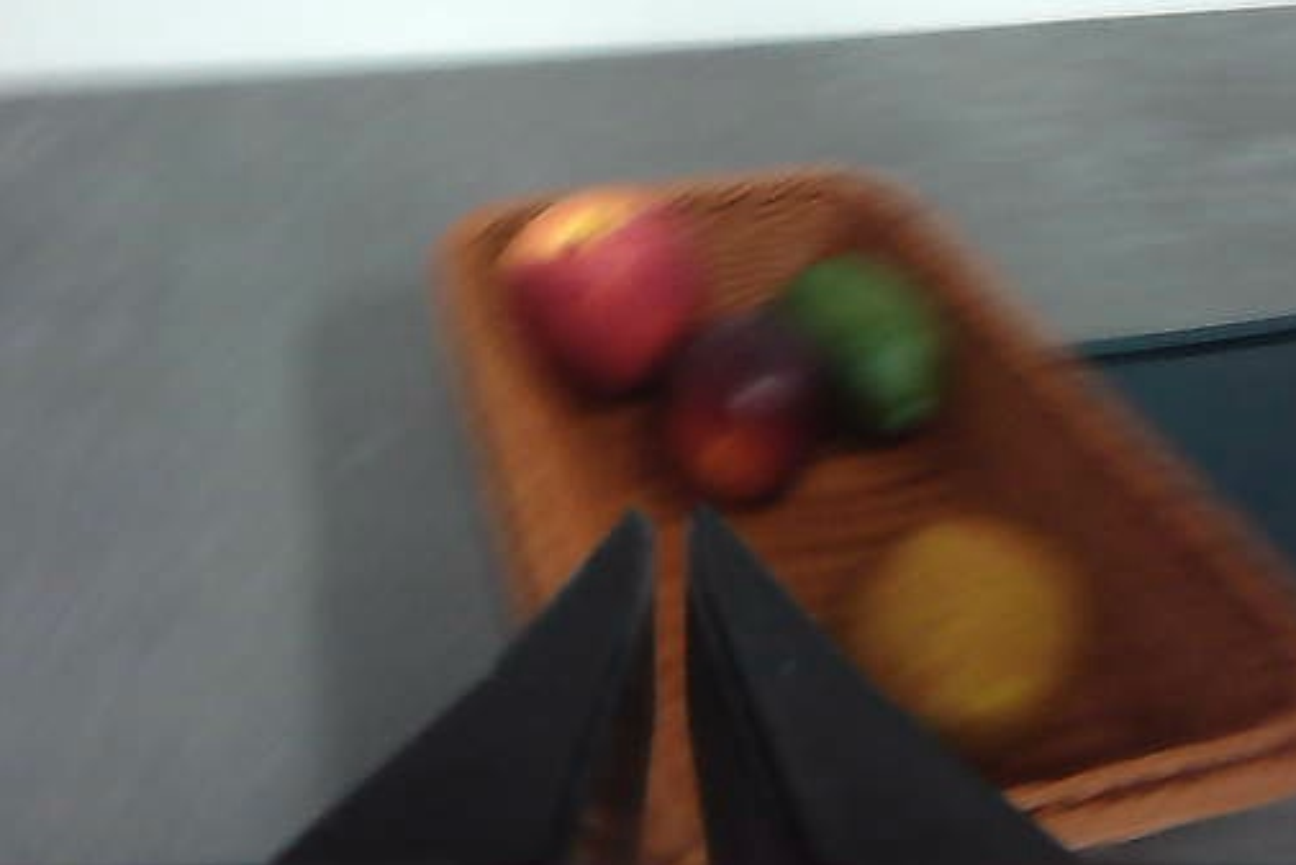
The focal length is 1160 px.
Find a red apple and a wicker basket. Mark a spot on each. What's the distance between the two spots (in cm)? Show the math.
Red apple: at (745, 411), depth ≈ 37.5 cm
Wicker basket: at (1220, 699), depth ≈ 31.2 cm
Difference across the image ≈ 14.0 cm
Depth difference = 37.5 − 31.2 = 6.3 cm
Distance = √(difference across the image² + depth difference²) = √(14.0² + 6.3²) = 15.4 cm
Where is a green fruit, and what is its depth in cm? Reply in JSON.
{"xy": [876, 329], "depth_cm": 41.3}
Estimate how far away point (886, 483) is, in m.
0.42
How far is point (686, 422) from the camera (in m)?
0.38
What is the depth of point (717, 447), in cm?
37.6
